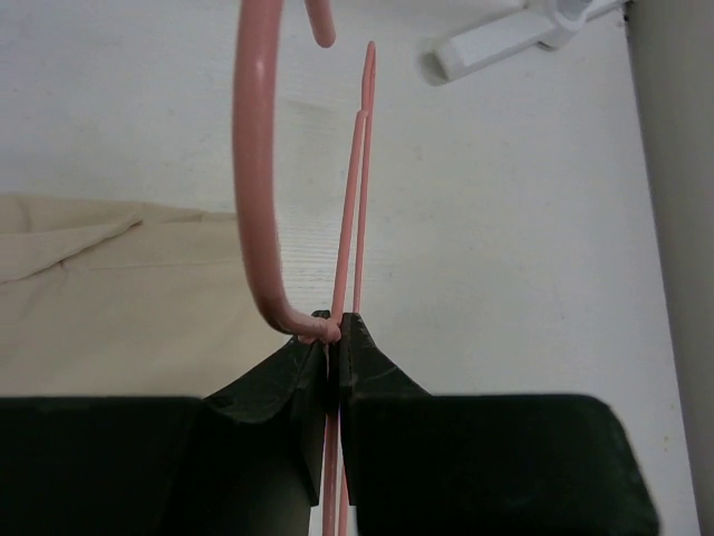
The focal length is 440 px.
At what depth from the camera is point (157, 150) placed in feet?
0.90

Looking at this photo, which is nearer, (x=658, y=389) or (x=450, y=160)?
(x=450, y=160)

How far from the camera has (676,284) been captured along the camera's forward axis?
20.80 inches

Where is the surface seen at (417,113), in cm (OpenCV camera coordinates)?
(4.9, -13.7, 37.2)

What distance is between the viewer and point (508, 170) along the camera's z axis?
41.2 cm

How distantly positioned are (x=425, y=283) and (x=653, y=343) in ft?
1.01

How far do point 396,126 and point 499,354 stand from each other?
0.21 m

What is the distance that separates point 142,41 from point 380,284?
229 mm

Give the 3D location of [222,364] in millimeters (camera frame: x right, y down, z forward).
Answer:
(-78, 51, 246)

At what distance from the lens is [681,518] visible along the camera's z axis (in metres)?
0.46

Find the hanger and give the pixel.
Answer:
(254, 168)

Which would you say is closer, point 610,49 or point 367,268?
point 367,268

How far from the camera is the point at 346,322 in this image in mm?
132

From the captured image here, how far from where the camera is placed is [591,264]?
449 mm

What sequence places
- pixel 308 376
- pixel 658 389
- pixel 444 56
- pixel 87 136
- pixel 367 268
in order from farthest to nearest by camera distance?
1. pixel 658 389
2. pixel 444 56
3. pixel 367 268
4. pixel 87 136
5. pixel 308 376

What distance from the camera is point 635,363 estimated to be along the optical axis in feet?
1.51

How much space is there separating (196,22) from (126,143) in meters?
0.10

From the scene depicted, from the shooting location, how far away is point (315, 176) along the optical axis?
0.32m
